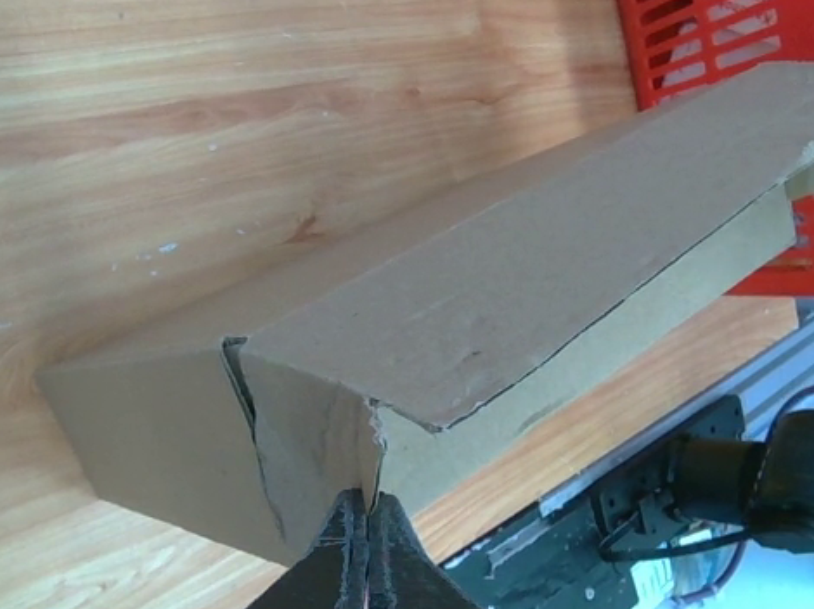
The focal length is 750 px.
**Question:** How far forward is the box at <357, 374>, measured from the fingertips along where the gripper points in centimeters?
**Answer:** 1.6

